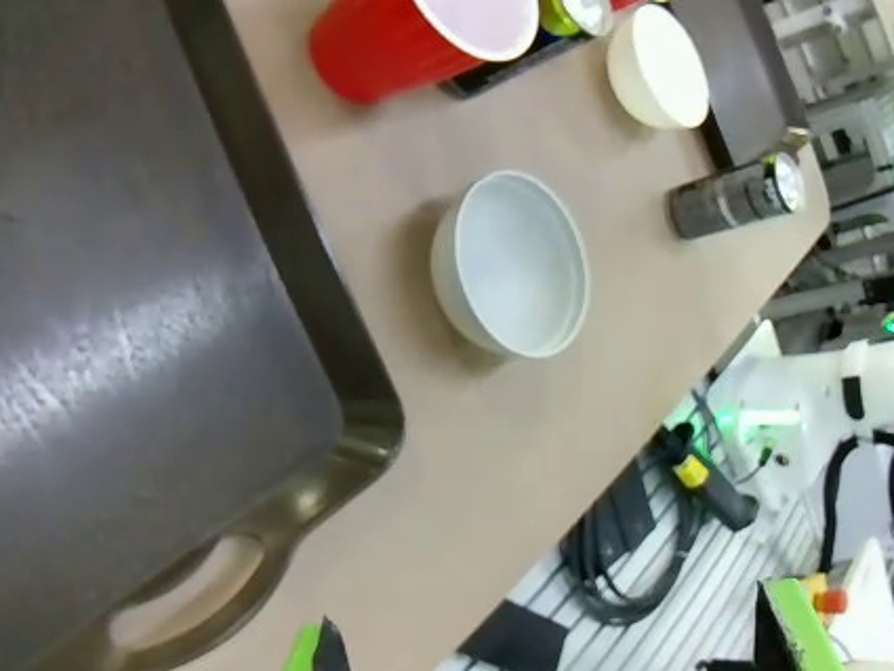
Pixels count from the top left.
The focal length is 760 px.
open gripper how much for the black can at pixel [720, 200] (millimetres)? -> 44 mm
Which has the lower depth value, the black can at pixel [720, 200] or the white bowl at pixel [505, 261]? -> the white bowl
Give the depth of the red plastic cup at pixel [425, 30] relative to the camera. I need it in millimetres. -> 348 mm
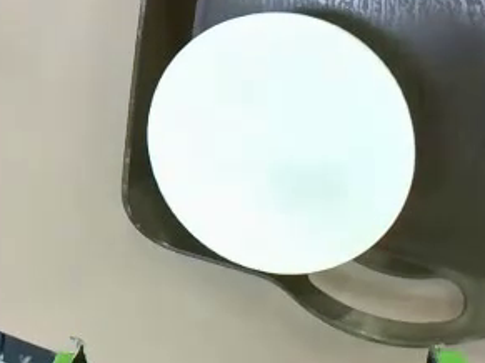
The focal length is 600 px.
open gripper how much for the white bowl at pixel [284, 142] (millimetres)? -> 112 mm
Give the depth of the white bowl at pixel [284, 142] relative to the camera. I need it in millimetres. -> 246 mm
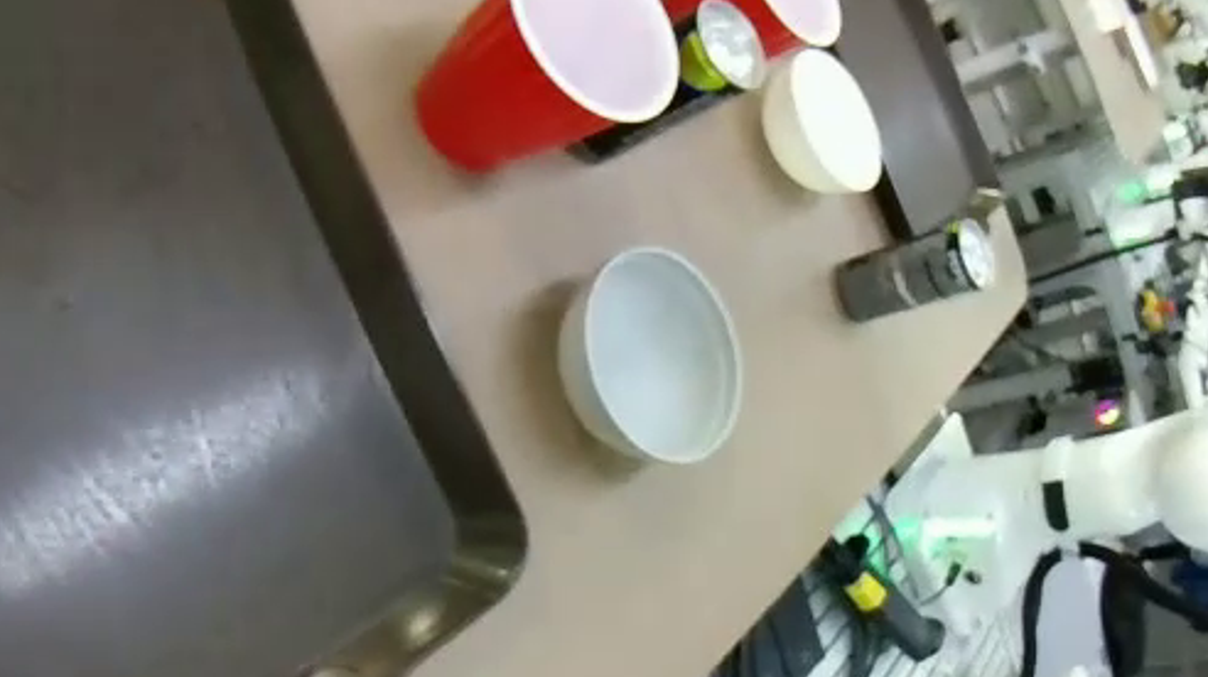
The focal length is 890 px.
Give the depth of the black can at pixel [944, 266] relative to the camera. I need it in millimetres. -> 582 mm
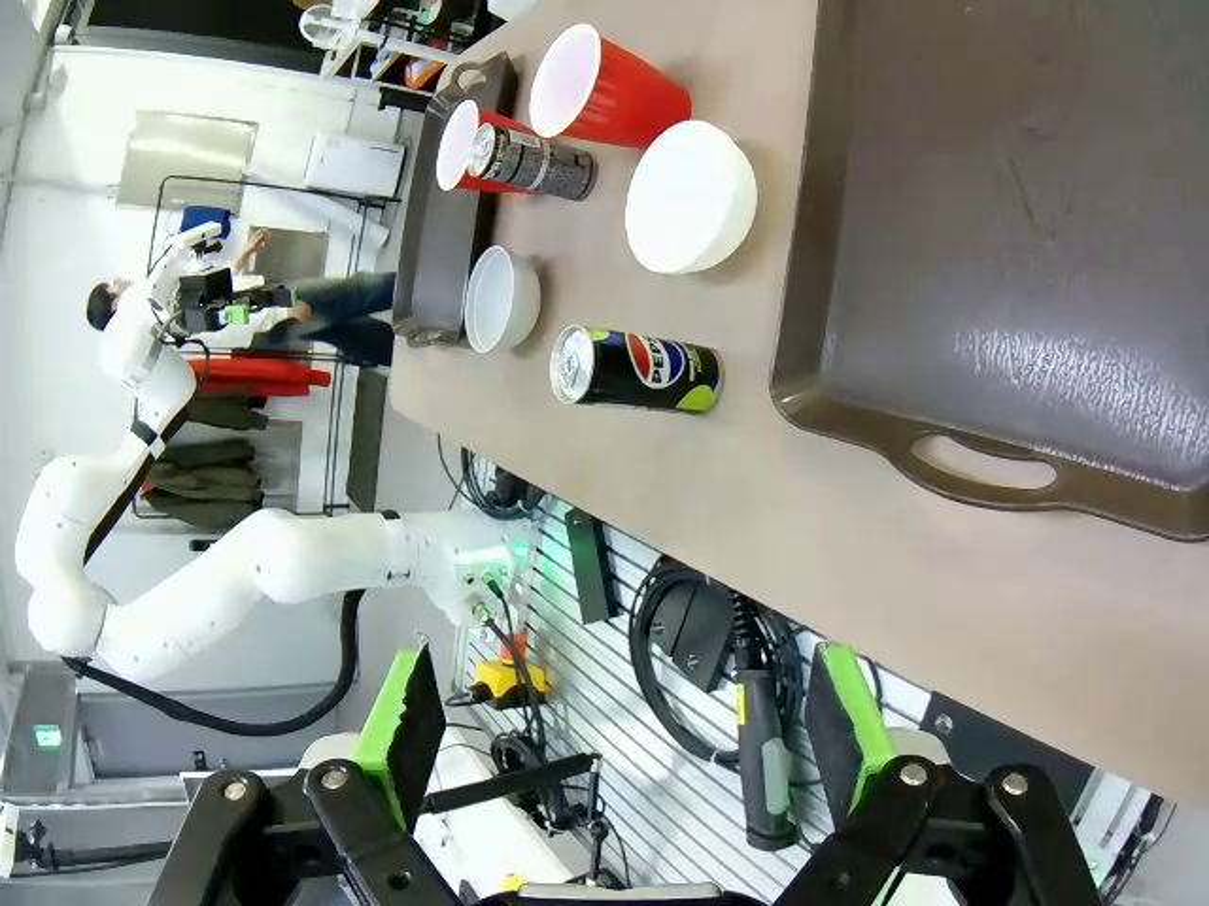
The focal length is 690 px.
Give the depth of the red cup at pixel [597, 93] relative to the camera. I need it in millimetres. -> 448 mm
